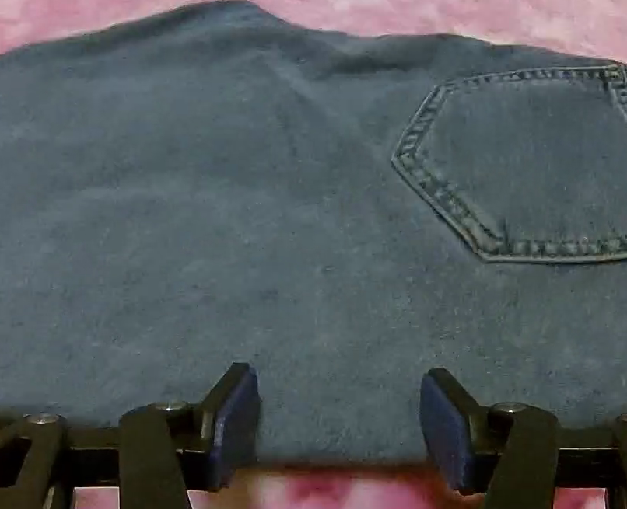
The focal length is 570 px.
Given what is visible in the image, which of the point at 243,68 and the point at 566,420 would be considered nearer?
the point at 566,420

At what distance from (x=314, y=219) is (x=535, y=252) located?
7.9cm

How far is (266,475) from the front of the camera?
6.15 inches

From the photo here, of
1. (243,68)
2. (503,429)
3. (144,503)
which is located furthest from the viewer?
(243,68)

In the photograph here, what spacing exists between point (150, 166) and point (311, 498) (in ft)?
0.452

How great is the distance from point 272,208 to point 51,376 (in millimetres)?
98

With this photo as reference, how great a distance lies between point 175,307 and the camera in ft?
0.563

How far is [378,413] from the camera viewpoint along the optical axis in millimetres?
157

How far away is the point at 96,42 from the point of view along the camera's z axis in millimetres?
296

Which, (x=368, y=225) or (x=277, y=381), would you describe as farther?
(x=368, y=225)

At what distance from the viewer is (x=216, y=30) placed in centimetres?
30.0

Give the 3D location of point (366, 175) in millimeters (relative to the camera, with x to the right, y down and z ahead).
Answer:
(20, -30, 221)

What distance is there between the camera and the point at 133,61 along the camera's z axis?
10.94 inches

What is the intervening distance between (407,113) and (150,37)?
6.11 inches

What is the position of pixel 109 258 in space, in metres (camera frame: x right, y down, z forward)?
(-0.067, 0.001, 0.183)

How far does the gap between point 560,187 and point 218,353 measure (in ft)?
0.466

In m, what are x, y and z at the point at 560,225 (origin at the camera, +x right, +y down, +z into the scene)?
(0.090, -0.010, 0.198)

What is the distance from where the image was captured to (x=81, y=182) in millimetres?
209

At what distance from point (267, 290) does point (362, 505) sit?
0.234 ft

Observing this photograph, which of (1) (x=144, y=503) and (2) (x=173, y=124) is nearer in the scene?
(1) (x=144, y=503)

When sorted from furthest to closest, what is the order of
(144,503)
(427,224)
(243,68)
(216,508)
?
(243,68), (427,224), (216,508), (144,503)

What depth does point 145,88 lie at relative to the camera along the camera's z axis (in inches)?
10.09

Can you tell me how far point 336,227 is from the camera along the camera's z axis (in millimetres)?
202
